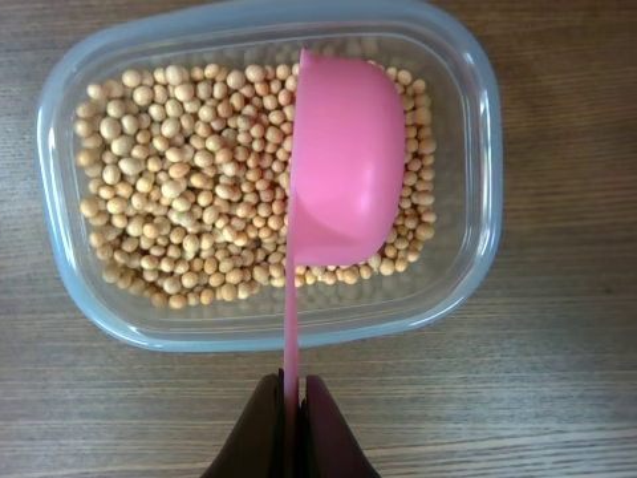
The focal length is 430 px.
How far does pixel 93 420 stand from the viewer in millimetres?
236

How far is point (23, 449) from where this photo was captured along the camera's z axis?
0.24 metres

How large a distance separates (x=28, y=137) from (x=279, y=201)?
5.49 inches

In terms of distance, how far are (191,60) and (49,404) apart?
0.21 metres

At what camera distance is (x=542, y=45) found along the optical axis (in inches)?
8.54

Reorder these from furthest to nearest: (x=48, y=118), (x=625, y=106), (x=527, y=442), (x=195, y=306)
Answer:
(x=527, y=442) → (x=625, y=106) → (x=195, y=306) → (x=48, y=118)

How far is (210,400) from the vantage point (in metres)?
0.24

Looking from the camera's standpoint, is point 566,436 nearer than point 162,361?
No

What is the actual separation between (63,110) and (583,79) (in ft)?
0.77

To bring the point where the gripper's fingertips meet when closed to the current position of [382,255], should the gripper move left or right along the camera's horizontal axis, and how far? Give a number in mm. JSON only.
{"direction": "right", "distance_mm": 34}

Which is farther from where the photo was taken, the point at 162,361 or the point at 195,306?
the point at 162,361

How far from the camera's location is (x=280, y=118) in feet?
0.56

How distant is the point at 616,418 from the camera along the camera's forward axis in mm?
256

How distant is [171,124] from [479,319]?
7.33 inches

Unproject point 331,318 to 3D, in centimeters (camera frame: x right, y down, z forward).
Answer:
(0.4, 3.0, 16.3)

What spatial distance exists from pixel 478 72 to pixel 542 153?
0.10 meters

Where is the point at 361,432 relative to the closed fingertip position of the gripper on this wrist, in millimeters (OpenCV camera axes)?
(30, 76, 153)

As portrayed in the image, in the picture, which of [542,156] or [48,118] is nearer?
[48,118]

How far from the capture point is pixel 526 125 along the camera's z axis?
8.79 inches

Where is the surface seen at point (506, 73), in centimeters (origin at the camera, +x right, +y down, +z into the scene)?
(9.3, -8.2, 21.8)

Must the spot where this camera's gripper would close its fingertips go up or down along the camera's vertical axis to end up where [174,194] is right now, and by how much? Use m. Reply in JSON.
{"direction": "up", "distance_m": 0.051}

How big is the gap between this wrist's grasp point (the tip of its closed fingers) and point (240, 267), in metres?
0.09

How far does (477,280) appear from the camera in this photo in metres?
0.16

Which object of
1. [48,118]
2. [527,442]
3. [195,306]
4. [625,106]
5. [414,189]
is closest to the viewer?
[48,118]

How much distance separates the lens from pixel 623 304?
0.801 feet

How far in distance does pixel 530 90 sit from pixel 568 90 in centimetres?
2.0

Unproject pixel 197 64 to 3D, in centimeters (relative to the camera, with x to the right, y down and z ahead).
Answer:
(-4.5, -6.4, 15.5)
